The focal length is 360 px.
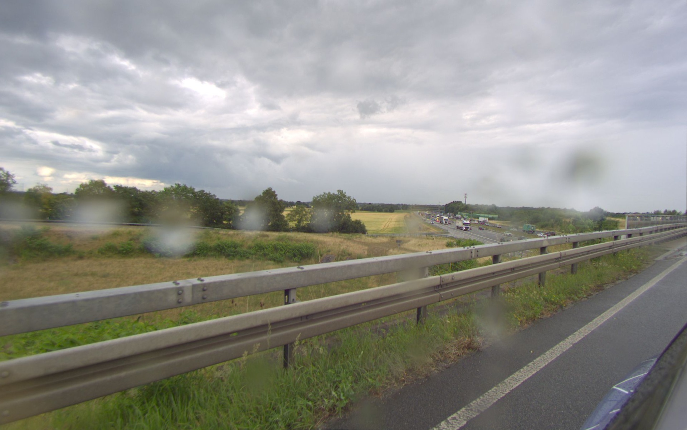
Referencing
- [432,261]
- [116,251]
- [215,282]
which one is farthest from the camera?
[116,251]

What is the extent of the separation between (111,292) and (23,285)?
1372cm

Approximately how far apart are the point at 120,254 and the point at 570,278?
85589mm

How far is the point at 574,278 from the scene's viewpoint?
7.53 meters

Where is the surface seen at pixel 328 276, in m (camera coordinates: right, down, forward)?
(-1.85, 11.17, 63.02)

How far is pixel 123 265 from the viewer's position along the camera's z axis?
218ft

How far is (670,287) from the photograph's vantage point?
6873 millimetres

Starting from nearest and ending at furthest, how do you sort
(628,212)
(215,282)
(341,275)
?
1. (628,212)
2. (215,282)
3. (341,275)

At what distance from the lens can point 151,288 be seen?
50.2m

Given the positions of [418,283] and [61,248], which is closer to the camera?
[418,283]

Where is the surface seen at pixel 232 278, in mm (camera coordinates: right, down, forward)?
(-17448, 10597, 58292)

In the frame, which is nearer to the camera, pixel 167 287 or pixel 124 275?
pixel 167 287

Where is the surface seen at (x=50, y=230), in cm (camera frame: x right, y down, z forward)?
(-6123, 393, 7551)

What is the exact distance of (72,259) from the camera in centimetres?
7019

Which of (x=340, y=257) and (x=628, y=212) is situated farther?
(x=340, y=257)

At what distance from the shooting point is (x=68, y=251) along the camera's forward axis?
234 ft

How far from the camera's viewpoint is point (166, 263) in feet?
230

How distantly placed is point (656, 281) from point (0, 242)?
92410mm

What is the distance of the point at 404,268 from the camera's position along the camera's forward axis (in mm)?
62233

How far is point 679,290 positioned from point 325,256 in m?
69.6

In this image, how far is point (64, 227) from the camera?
79.3 meters

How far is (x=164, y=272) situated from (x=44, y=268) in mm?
19827

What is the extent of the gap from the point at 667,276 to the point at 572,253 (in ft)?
8.60
